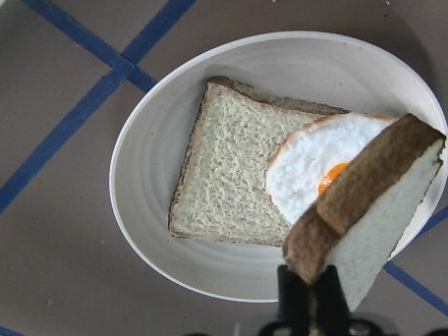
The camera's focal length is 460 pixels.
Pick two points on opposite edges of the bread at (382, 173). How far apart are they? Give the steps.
True span ≈ 6.1 cm
Edge pixels: (326, 266), (416, 118)
Span in pixels = sqrt((416 - 326)^2 + (266 - 118)^2) = 173 px
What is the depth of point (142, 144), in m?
0.252
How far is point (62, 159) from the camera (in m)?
0.272
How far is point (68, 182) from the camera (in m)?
0.281
